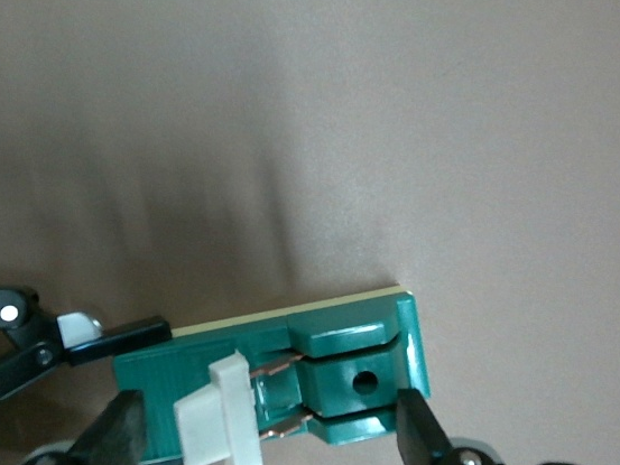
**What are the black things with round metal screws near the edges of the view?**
They look like the fingers of the gripper.

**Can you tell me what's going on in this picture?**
Black gripper fingers surround a glossy green component with a white lever-like piece and copper-colored metal strips, against a plain grayish-beige surface.

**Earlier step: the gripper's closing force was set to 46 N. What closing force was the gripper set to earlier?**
46 N

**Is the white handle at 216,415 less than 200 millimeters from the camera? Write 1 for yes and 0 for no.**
1

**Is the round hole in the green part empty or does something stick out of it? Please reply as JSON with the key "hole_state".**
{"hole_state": "empty"}

